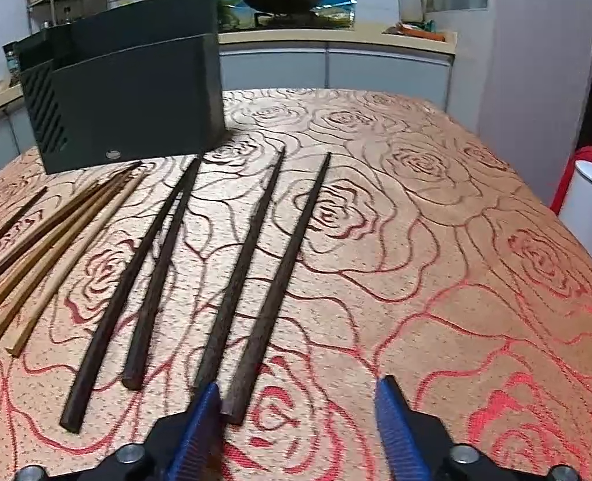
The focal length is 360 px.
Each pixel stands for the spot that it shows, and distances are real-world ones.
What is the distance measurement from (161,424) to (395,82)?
3.719 ft

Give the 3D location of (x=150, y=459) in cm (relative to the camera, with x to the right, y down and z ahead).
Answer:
(-3.5, 5.0, 6.7)

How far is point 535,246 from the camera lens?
205 mm

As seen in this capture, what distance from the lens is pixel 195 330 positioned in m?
0.15

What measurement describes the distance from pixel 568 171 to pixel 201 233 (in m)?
0.79

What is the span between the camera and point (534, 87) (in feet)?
2.29

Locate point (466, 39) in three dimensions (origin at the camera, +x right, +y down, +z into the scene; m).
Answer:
(0.474, -0.597, 0.826)

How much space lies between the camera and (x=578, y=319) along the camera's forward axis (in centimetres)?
14.9

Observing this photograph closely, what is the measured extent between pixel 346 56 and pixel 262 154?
851 mm

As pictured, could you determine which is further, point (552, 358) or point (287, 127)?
point (287, 127)

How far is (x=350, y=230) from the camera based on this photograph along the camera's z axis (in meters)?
0.21

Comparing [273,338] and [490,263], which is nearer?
[273,338]

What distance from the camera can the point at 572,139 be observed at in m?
0.74

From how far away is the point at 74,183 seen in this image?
29.6 cm

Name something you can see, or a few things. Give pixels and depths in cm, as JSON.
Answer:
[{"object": "dark chopsticks", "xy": [284, 277], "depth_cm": 17.6}]

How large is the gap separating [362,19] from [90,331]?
1647mm

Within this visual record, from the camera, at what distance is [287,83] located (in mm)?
1056
